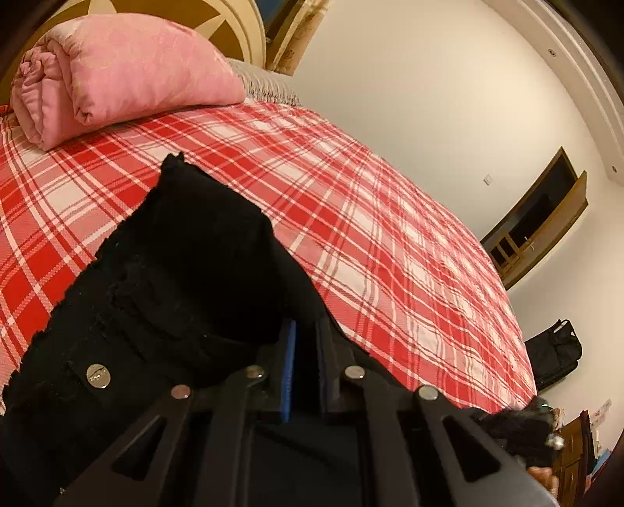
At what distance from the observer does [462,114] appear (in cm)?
141.5

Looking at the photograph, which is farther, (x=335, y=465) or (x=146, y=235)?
(x=146, y=235)

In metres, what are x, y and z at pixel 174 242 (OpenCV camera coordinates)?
(-0.085, -0.016, 0.140)

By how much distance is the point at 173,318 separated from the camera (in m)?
0.12

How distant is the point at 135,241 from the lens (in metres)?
0.14

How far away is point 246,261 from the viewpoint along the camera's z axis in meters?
0.14

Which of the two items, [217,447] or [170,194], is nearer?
[217,447]

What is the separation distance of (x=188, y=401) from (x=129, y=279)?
10.3cm

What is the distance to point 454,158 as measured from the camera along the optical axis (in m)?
1.70

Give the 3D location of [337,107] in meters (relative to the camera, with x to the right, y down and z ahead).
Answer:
(0.257, -1.284, 1.620)

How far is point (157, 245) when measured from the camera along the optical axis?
0.457 feet

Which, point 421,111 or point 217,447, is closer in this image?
point 217,447

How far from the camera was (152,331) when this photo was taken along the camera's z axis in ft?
0.37

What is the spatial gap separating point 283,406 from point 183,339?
0.284 ft

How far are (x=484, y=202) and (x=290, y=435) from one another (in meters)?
2.65

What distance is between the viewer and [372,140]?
175.7 centimetres

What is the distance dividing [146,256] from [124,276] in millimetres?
22
